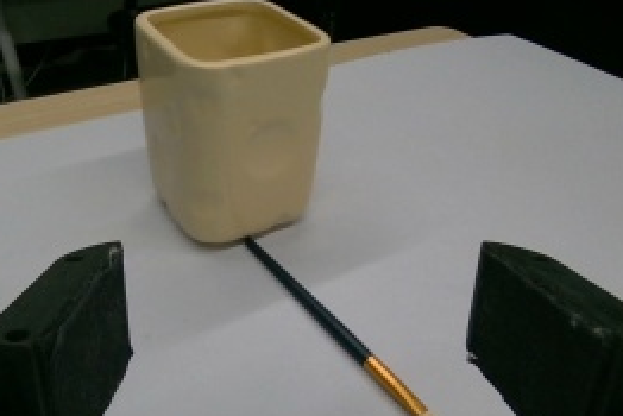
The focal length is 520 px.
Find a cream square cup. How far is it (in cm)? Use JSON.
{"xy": [262, 101], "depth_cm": 24.8}
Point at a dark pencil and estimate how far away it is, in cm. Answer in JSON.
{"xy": [329, 322], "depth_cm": 26.6}
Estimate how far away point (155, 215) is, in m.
0.33
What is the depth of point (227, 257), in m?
0.30
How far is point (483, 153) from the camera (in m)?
0.41
